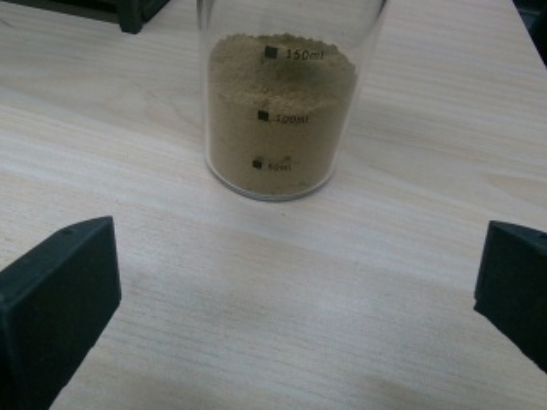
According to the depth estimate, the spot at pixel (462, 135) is 199 mm from the camera.
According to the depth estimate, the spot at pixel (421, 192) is 167 mm from the camera.
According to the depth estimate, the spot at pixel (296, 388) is 108 mm from the camera.
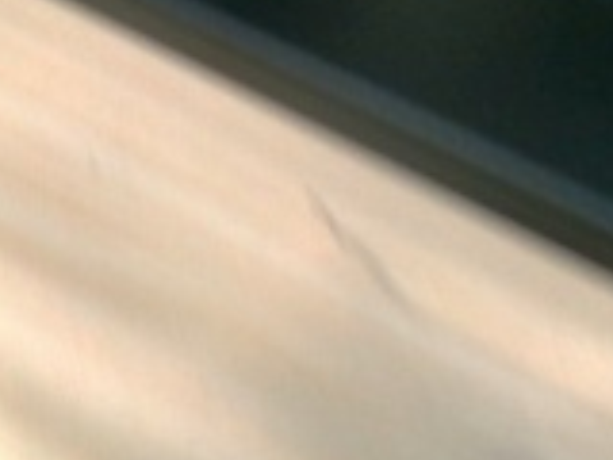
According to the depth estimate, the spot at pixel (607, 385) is 177 mm from the camera.
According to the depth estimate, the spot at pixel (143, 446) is 149 mm from the camera.
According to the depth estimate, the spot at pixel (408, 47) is 221 mm from the camera.
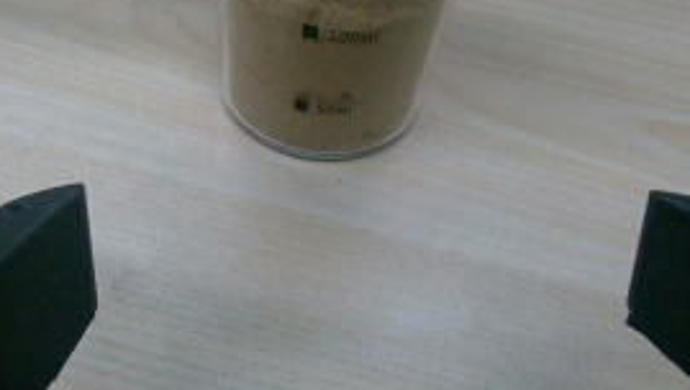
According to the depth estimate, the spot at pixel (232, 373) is 114 mm from the camera.
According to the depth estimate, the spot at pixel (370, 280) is 132 mm from the camera.
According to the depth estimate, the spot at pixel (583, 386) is 125 mm from the camera.
